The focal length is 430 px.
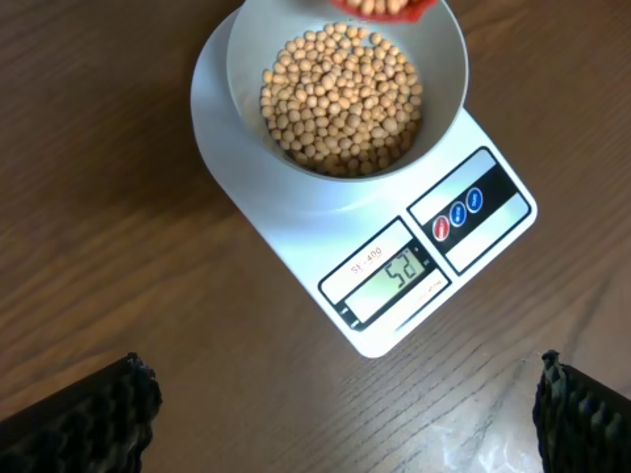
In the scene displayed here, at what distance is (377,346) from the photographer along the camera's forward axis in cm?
26.0

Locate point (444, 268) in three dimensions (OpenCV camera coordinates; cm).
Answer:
(8.2, 2.0, 26.5)

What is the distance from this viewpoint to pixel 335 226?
25.9 cm

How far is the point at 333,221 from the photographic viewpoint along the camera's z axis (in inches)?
10.19

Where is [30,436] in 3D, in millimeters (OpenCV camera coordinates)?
(-43, 30, 68)

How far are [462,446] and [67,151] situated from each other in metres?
0.321

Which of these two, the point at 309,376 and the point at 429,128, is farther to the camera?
the point at 309,376

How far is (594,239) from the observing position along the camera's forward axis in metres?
0.281

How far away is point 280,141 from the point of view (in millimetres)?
240

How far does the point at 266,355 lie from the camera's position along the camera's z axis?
0.276m

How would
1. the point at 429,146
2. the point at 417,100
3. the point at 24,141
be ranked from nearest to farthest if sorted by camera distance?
the point at 429,146, the point at 417,100, the point at 24,141

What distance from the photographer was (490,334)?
0.905 feet

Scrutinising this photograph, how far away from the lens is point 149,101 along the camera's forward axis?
295 mm

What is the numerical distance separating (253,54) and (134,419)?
19.2 centimetres

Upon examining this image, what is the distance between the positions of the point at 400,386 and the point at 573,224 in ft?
0.540

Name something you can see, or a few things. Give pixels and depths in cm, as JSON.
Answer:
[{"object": "scale", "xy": [308, 235], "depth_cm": 25.8}, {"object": "bowl", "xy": [447, 72], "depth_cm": 22.1}]

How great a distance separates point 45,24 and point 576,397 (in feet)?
1.199

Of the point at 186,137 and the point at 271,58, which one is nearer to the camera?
the point at 271,58
